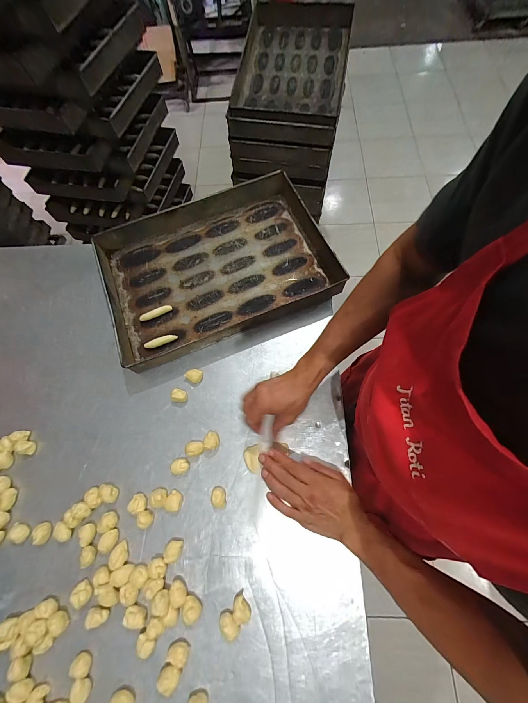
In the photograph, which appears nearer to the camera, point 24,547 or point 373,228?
point 24,547

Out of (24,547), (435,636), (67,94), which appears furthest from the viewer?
(67,94)

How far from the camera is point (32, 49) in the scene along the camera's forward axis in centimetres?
65.5

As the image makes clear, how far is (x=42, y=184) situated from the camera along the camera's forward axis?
0.972 metres

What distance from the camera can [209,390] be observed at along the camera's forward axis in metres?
0.576

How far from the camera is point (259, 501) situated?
50.3 centimetres

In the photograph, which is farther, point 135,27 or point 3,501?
point 135,27

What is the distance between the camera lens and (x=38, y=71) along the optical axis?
683mm

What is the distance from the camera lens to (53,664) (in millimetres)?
442

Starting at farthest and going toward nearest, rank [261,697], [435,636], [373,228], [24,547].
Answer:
1. [373,228]
2. [24,547]
3. [261,697]
4. [435,636]

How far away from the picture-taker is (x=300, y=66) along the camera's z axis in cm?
98.9

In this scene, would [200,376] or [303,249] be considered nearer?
[200,376]

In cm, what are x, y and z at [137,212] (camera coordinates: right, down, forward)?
(-49.9, -54.7, 109.0)

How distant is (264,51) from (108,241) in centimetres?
97.3

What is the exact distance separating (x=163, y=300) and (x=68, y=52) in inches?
29.88

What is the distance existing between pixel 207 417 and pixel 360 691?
18.73 inches

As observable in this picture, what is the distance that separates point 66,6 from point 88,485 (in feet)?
3.558

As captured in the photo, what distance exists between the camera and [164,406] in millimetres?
573

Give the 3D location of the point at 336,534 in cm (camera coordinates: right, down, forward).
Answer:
(11.6, 29.2, 44.1)

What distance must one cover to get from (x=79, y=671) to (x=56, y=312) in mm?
675

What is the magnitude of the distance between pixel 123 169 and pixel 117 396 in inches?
32.16

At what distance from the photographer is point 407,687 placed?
1039 millimetres

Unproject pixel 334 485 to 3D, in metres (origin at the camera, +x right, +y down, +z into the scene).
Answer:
(0.115, 0.220, 0.454)
